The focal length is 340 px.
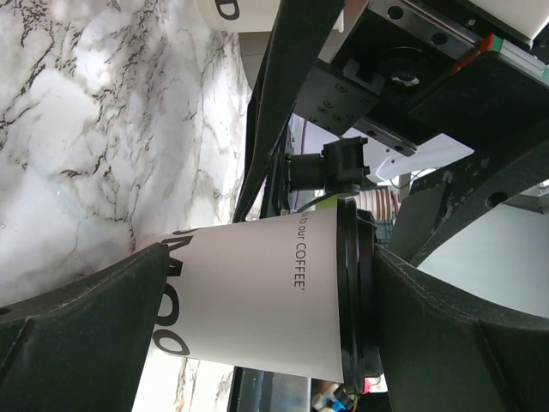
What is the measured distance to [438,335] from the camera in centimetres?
7.7

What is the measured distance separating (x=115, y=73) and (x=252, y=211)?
24.6cm

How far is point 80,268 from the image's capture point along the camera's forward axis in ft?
0.45

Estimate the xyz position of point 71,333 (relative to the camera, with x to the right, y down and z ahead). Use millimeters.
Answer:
(-49, 30, 80)

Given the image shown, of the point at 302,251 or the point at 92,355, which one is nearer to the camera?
the point at 92,355

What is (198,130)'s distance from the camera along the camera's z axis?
254 mm

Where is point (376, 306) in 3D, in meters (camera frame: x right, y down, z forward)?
(0.037, 0.036, 0.123)

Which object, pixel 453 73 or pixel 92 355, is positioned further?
pixel 453 73

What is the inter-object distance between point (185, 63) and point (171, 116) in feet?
0.16

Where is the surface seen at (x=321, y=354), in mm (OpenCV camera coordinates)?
(17, 55, 128)

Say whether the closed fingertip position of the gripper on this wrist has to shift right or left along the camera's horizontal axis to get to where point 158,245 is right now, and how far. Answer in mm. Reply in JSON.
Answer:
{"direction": "left", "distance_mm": 44}

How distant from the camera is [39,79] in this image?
121 millimetres

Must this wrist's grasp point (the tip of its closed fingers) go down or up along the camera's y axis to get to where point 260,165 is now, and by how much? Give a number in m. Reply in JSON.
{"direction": "up", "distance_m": 0.040}

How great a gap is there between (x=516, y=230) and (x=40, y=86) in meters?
3.35

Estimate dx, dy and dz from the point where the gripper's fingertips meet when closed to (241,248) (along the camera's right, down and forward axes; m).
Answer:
(-0.009, -0.002, 0.000)

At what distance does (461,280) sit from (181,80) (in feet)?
9.63

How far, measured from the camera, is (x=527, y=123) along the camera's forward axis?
0.14 m

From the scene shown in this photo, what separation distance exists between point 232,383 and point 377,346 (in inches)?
9.36

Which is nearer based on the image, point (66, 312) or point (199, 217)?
point (66, 312)

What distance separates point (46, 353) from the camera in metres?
0.07

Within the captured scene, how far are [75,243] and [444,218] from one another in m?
0.17

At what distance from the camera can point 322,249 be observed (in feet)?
0.44

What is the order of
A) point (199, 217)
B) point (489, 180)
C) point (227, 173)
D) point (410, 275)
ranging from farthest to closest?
point (227, 173) > point (199, 217) > point (489, 180) > point (410, 275)

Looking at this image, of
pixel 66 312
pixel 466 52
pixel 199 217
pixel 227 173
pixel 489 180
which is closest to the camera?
pixel 66 312

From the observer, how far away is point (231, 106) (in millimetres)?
332

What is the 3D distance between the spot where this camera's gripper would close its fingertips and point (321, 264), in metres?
0.03

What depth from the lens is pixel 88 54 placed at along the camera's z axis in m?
0.14
